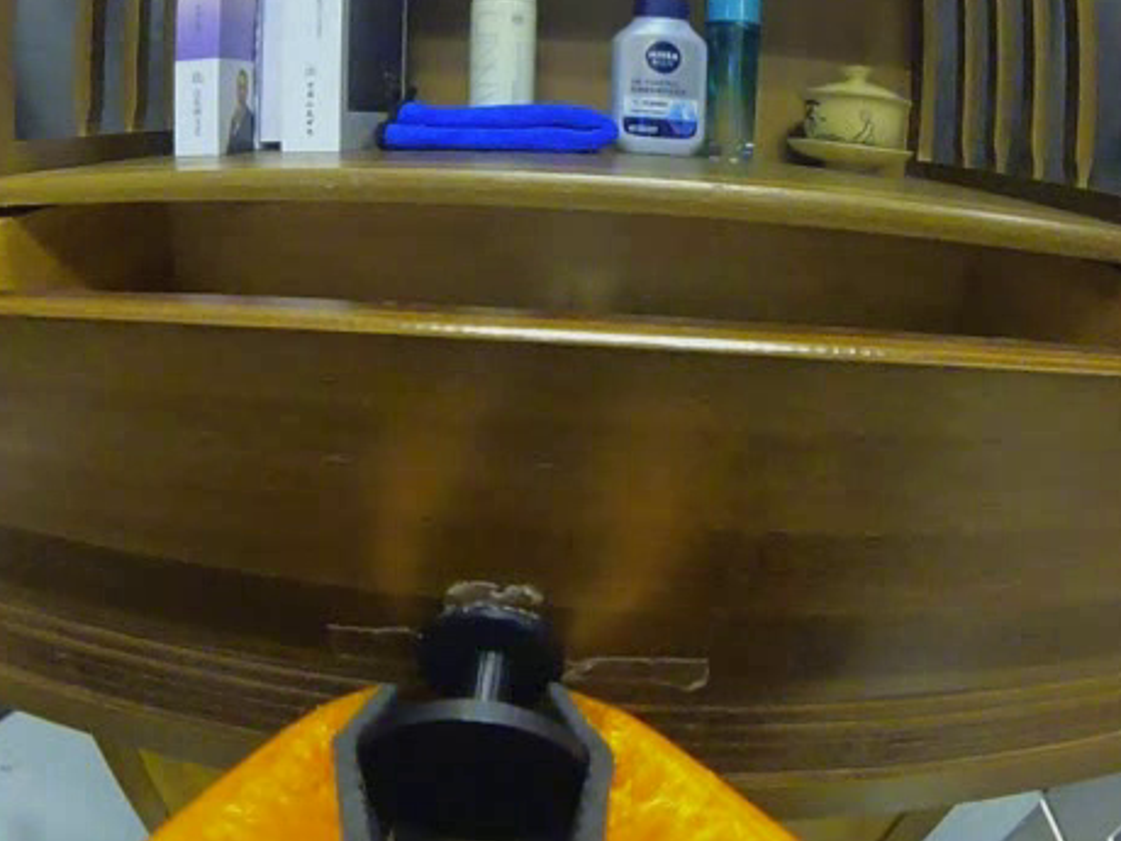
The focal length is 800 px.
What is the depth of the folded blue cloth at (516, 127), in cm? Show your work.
True size ≈ 13.7 cm
Edges: (383, 127), (617, 127)
Apparent size = 617 − 383 = 234 px
Depth = focal length × true size ÷ apparent size = 800 × 13.7 ÷ 234 = 46.8 cm
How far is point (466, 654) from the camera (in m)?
0.134
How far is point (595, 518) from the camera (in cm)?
13.1
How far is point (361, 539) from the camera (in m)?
0.137
